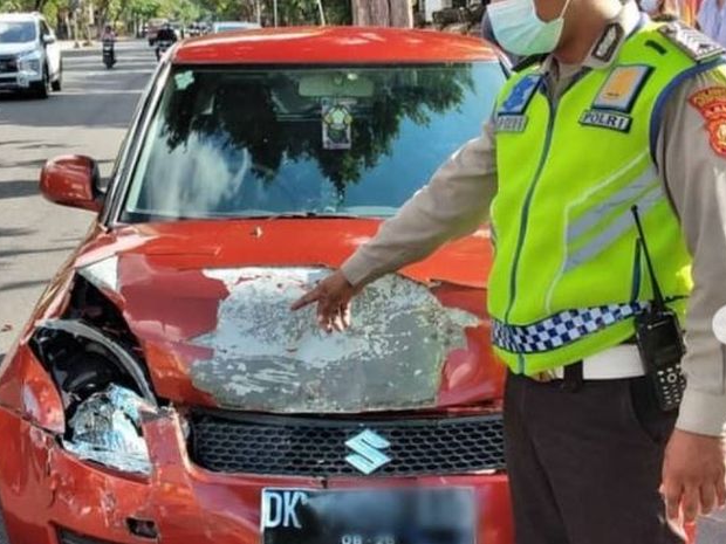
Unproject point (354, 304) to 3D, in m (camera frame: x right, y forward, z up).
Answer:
(-0.02, 3.21, -0.09)

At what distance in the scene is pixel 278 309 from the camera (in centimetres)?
319

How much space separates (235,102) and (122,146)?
1.50 ft

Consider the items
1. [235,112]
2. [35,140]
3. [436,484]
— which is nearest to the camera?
[436,484]

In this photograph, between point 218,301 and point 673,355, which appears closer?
point 673,355

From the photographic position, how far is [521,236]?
2179 millimetres

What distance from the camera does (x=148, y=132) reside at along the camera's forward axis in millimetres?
4223

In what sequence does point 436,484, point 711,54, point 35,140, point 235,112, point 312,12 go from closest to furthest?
1. point 711,54
2. point 436,484
3. point 235,112
4. point 35,140
5. point 312,12

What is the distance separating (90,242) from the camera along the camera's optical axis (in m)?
3.85

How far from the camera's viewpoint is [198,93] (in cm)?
433

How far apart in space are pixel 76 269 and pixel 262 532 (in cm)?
119

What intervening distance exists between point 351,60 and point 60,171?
1190mm

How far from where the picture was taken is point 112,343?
3165mm

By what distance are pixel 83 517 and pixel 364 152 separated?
1.82 m

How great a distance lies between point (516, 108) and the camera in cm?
228

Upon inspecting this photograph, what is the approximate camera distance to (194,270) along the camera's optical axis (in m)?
3.38

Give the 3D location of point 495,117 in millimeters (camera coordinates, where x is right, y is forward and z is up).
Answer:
(277, 2375, 322)

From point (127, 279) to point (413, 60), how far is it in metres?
1.59

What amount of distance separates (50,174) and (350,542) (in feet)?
7.22

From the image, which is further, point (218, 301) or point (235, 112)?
point (235, 112)

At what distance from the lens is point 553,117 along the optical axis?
216cm

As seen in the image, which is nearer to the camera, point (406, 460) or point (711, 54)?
point (711, 54)

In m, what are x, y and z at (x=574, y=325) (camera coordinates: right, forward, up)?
(0.39, 2.11, -0.10)
